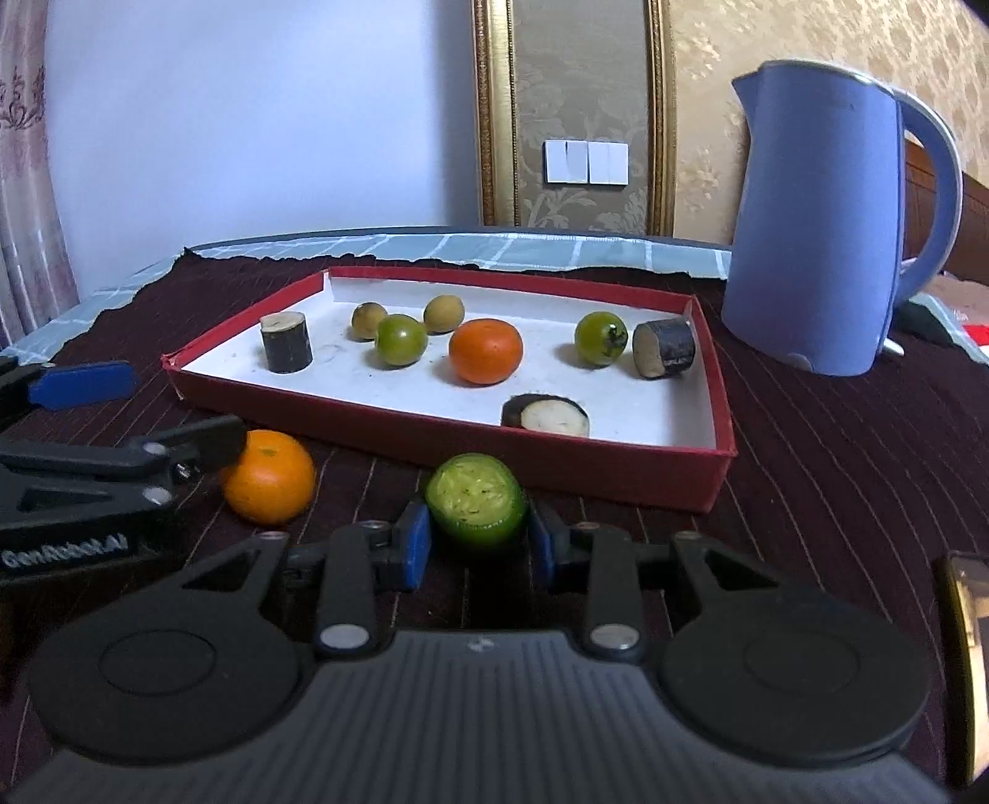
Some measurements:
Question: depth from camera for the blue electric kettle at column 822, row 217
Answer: About 23.5cm.

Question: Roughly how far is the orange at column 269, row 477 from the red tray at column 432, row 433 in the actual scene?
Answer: That's roughly 7.2cm.

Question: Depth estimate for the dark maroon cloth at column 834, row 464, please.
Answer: Roughly 18.8cm.

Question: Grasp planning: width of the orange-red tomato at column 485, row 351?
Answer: roughly 4.3cm

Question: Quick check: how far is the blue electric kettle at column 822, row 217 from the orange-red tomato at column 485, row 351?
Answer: The distance is about 25.3cm.

